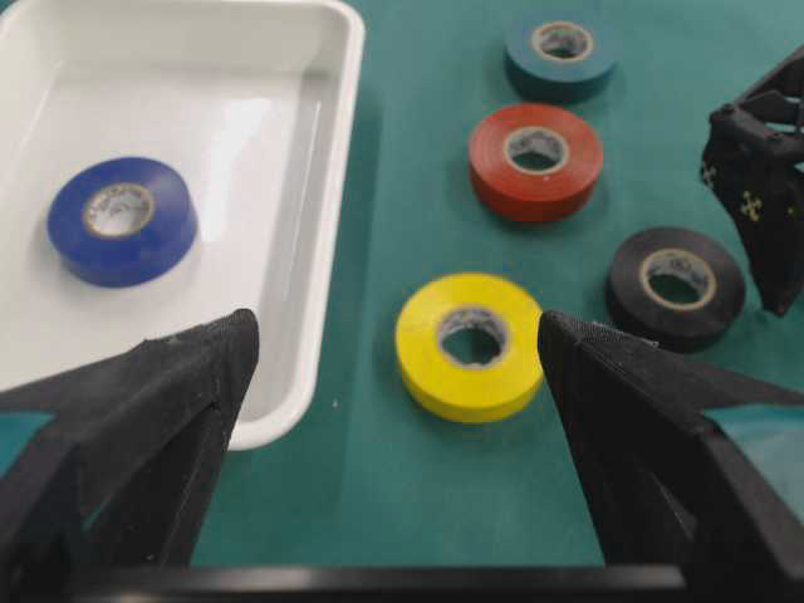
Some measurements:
Q1. Let's figure out how wide the blue roll located at (x=121, y=220) is.
A) 17 millimeters
B) 151 millimeters
C) 36 millimeters
D) 73 millimeters
A1. D

Q2. How do the yellow tape roll located at (x=461, y=392) and the blue roll located at (x=121, y=220) compare, which is closer to the camera?
A) the blue roll
B) the yellow tape roll
A2. B

